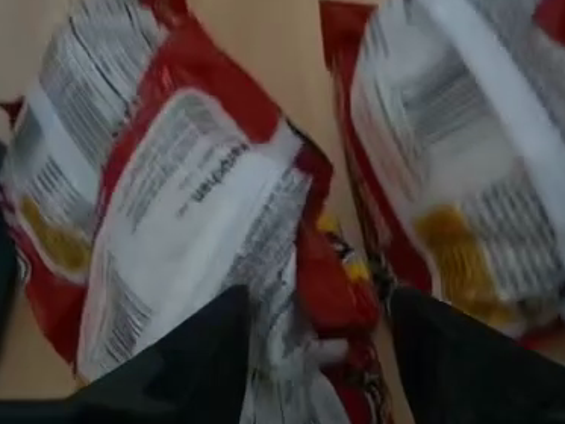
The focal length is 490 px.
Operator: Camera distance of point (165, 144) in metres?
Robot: 0.118
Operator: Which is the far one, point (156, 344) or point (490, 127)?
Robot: point (490, 127)
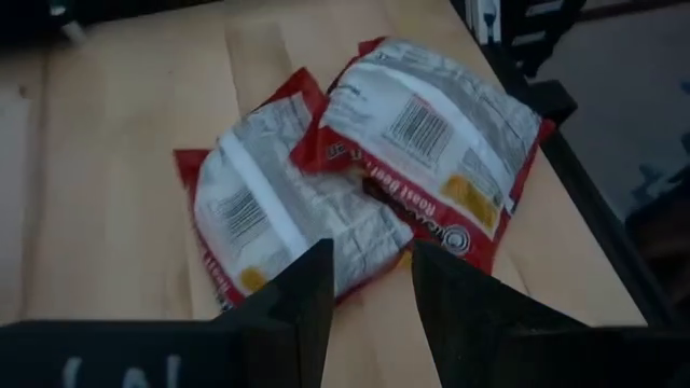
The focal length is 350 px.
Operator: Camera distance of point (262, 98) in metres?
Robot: 0.259
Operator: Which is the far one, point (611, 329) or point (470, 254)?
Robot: point (470, 254)
